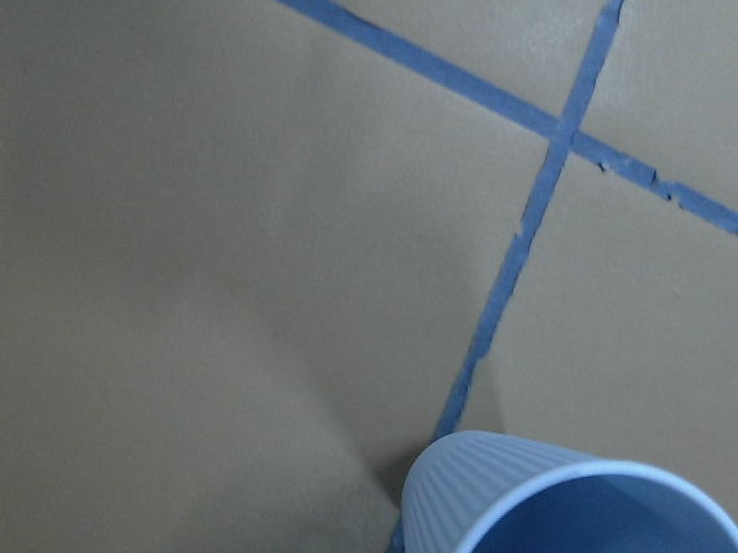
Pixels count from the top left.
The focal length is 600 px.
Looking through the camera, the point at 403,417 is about 24.8 cm away.
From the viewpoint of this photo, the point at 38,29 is 21.7 cm away.
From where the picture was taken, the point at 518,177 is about 25.3 cm away.
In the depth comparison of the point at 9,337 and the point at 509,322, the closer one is the point at 9,337.
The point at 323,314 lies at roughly 24.0 cm from the camera.
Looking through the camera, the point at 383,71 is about 24.0 cm away.
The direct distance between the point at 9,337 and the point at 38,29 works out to 11.1 cm.
